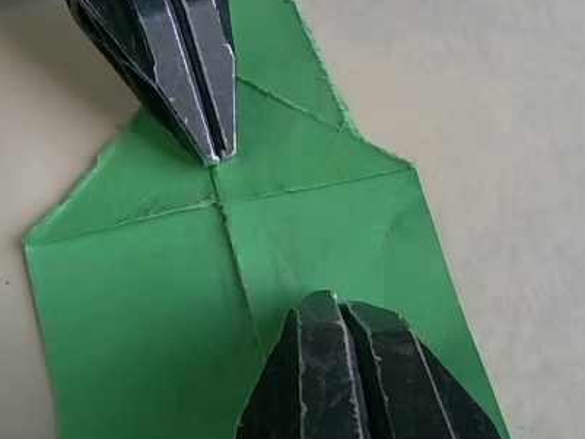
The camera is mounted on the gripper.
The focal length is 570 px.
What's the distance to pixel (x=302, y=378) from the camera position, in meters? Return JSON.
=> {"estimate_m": 0.068}
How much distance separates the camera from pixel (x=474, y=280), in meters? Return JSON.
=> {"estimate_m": 0.108}
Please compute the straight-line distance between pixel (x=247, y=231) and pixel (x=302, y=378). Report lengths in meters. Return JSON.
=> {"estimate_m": 0.049}
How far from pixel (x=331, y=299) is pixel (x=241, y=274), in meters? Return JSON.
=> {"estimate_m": 0.020}
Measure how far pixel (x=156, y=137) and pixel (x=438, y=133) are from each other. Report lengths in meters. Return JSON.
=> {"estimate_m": 0.060}
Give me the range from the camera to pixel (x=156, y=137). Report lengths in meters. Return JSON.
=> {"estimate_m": 0.123}
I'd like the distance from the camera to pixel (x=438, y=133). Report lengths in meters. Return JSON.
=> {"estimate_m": 0.122}
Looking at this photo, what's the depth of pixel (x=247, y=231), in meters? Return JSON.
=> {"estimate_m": 0.113}
